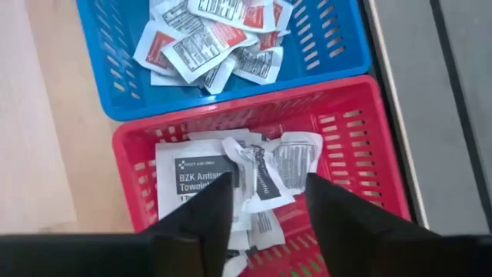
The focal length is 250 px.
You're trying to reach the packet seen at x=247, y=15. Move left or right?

Left.

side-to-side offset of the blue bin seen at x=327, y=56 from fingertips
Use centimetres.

4.6 cm to the right.

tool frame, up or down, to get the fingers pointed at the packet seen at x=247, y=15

Up.

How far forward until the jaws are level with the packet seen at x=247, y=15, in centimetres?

9.9 cm.

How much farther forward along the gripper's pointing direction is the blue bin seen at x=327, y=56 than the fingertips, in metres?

0.092 m.

